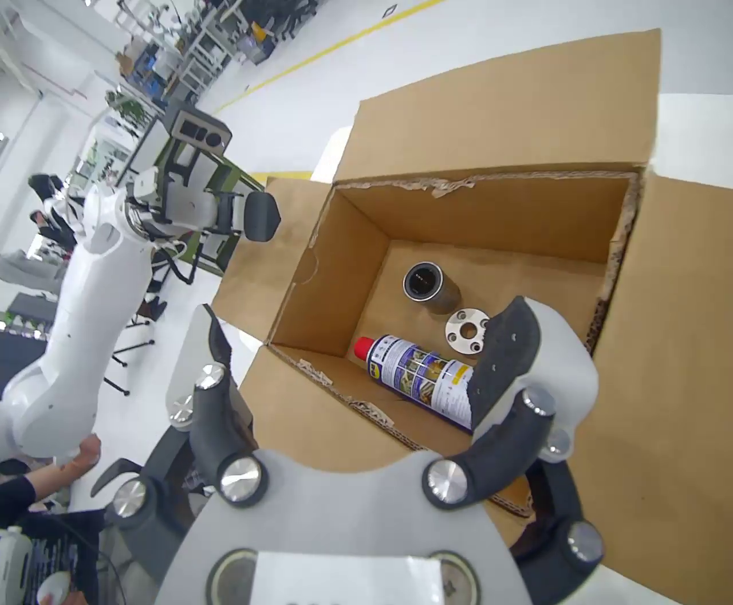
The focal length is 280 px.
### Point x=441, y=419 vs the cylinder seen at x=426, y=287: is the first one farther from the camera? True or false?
False.

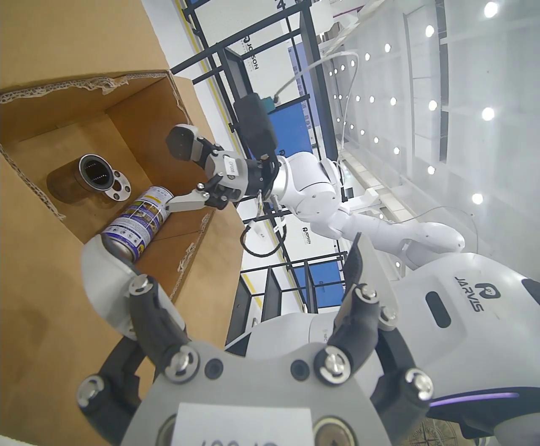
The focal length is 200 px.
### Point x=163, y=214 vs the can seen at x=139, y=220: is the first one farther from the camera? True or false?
True.

